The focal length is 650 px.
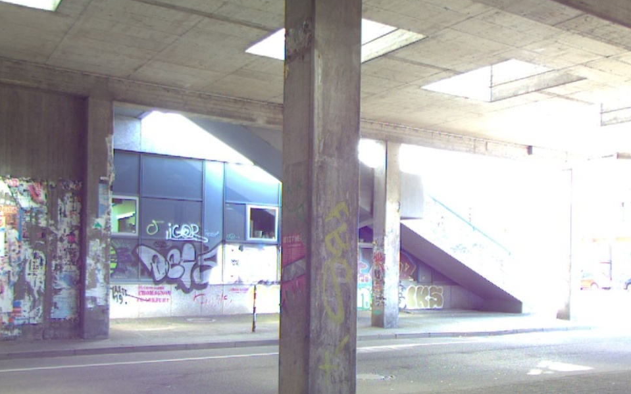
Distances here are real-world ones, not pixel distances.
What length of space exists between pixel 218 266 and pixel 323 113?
41.5ft

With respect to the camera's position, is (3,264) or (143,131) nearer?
(3,264)

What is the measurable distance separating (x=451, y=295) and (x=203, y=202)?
30.7 ft

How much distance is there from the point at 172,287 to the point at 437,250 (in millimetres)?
8043

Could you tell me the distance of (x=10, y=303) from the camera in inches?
456

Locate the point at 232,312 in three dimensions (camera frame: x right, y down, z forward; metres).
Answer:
(-2.21, 2.95, 17.02)

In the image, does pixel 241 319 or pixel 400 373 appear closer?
pixel 400 373

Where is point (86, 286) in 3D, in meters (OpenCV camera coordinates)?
(-4.34, 1.62, 12.09)

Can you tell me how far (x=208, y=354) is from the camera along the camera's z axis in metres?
10.3

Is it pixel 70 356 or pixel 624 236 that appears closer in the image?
pixel 70 356

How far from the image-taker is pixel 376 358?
998cm

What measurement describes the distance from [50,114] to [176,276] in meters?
5.89

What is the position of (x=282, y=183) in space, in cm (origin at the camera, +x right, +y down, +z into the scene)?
(-28, -11, 555)

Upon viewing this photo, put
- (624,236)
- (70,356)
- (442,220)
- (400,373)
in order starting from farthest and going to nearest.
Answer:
(624,236) → (442,220) → (70,356) → (400,373)

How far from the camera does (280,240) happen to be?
549 cm

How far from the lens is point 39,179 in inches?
472

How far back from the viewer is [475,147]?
17.9 meters

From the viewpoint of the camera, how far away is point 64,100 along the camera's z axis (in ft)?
40.6

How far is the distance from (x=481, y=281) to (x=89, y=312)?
43.6 feet

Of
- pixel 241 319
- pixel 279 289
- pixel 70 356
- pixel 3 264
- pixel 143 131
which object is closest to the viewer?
pixel 279 289

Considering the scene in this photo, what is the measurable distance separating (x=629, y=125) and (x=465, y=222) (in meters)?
7.12

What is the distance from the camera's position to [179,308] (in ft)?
55.2

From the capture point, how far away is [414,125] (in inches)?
656
